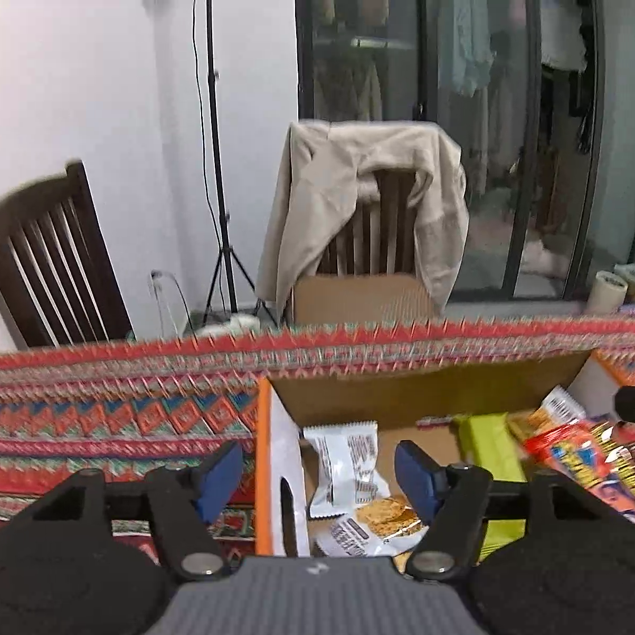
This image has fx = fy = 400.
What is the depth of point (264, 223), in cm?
164.5
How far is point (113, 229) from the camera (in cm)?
105.2
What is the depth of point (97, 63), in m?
0.785
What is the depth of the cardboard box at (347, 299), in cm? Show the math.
Real size ≈ 37.9 cm
Edges: (292, 300), (430, 298)
Size in the image = √((430 - 292)² + (300 - 298)²) = 138 px
Depth = focal length × real size / size in the image = 400 × 37.9 / 138 = 109.9 cm
